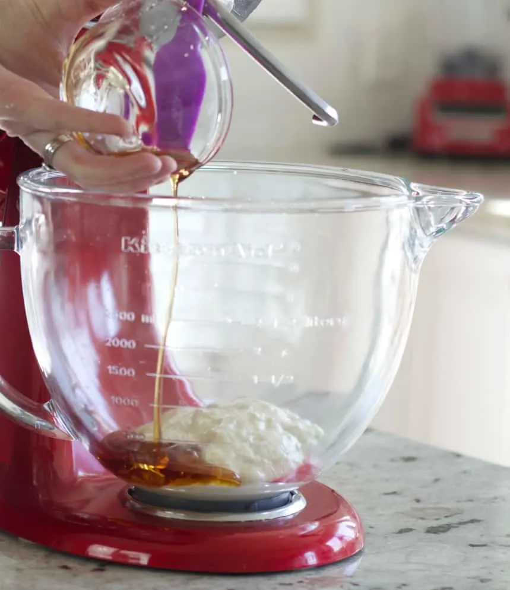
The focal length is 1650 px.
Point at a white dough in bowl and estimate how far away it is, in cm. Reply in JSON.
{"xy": [244, 436], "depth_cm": 92.5}
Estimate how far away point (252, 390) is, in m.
0.92
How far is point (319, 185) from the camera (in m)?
1.06
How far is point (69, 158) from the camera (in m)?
0.91
